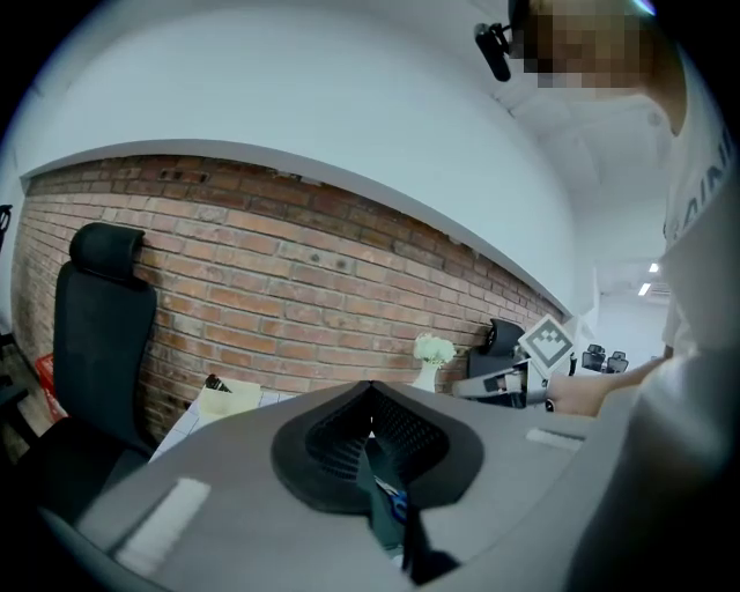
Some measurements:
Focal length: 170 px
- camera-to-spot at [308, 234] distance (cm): 51
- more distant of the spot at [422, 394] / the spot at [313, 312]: spot at [313, 312]
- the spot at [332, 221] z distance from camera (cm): 53
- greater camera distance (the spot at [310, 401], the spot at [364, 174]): spot at [364, 174]
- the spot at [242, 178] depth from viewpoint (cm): 42
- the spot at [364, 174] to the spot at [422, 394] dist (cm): 50
